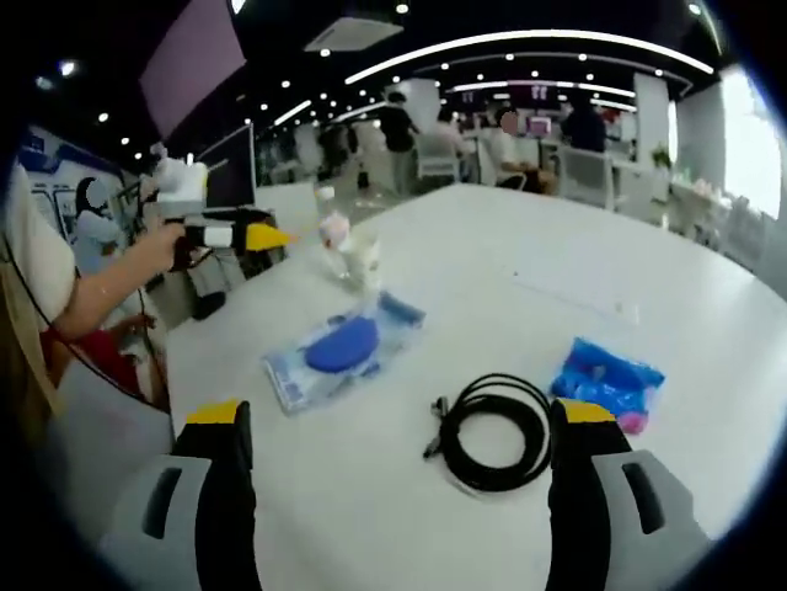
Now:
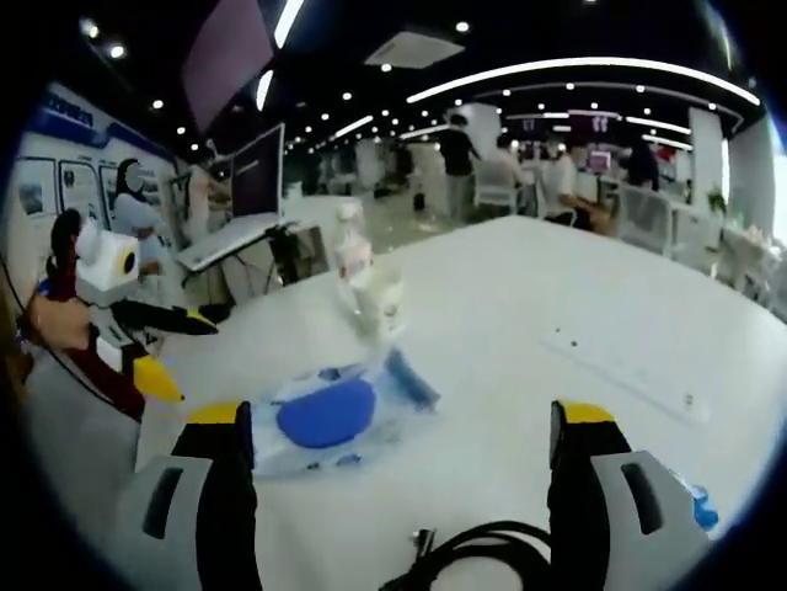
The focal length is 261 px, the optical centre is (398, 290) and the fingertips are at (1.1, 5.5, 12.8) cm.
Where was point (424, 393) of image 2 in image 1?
[414, 315]
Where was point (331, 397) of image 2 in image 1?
[344, 333]
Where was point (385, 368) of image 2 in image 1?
[379, 306]
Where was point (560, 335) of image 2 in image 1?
[519, 276]
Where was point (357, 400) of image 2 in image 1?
[365, 329]
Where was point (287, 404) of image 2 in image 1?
[309, 347]
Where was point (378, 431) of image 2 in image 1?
[386, 346]
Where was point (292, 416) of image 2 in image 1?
[318, 353]
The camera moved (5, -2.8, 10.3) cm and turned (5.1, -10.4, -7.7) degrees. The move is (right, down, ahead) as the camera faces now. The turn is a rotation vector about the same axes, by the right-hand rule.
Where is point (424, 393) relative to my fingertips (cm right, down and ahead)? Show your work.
Match in image 1: (414, 315)
Lens distortion: too large to triangulate
Depth by eye ≈ 22.7 cm
Right of the camera ≈ 2.4 cm
Down from the camera ≈ 9.6 cm
From the fingertips = (right, down, depth) - fingertips = (2.4, 9.6, 22.7) - (1.1, 5.5, 12.8) = (1.3, 4.1, 9.9) cm
Is that point where the fingertips would close? no
